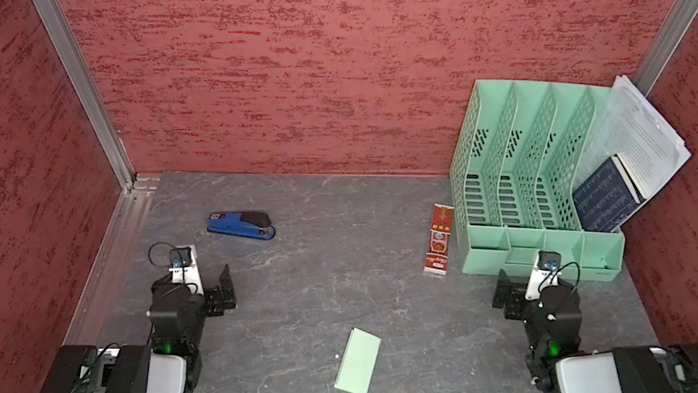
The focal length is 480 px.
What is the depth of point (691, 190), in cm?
91.8
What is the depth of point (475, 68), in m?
1.025
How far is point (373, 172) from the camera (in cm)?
126.4
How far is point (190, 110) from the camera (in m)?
1.110
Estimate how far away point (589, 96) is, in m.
1.032
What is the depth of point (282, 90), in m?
1.066
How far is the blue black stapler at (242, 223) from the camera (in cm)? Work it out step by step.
Actual span ≈ 15.5 cm
Endpoints: (208, 218), (275, 228)
Span in the image = √((275 − 208)² + (228 − 218)²) = 68 px
Distance = focal length × actual span ÷ span in the image = 480 × 15.5 ÷ 68 = 109.4 cm
